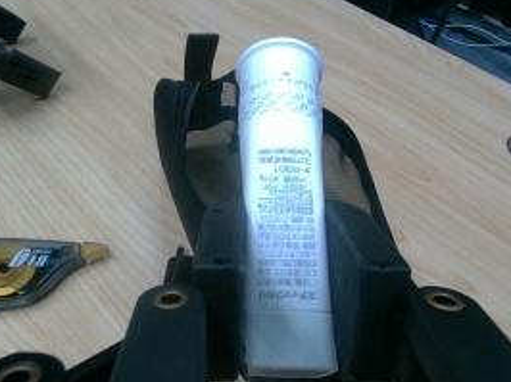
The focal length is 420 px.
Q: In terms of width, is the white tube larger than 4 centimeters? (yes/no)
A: No
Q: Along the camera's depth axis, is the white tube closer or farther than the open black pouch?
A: Closer
